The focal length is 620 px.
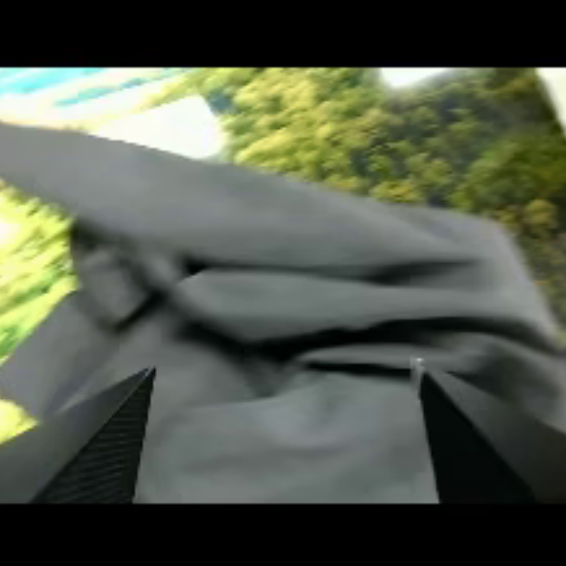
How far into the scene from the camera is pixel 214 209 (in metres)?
0.35

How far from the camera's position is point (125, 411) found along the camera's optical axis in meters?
0.12

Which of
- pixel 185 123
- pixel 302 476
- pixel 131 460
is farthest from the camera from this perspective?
pixel 185 123

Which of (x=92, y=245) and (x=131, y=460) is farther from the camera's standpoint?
(x=92, y=245)

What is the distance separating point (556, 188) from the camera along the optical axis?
54.7cm

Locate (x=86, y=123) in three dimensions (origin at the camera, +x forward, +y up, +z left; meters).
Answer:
(0.413, 0.106, 0.130)

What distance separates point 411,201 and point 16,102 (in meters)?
0.29

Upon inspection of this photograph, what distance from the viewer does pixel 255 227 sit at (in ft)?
1.13

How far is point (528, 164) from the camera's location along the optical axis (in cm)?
54.5

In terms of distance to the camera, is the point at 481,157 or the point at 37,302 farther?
the point at 481,157

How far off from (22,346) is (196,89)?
0.708 ft

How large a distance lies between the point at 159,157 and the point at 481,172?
28.7 cm

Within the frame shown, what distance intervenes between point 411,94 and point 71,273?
311 millimetres

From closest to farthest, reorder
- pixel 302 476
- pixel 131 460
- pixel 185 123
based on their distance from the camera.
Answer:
pixel 131 460 < pixel 302 476 < pixel 185 123

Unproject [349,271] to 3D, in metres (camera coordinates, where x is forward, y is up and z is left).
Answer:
(0.337, 0.006, -0.036)

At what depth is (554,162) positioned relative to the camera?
0.55 m

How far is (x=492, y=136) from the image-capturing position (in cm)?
54.0

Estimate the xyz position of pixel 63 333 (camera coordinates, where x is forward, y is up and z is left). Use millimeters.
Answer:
(371, -30, 132)

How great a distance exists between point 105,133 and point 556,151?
38.8cm

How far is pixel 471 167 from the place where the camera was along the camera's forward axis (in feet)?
1.71

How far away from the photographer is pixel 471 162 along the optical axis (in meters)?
0.52

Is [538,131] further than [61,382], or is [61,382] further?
[538,131]

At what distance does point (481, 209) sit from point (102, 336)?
31.8 centimetres
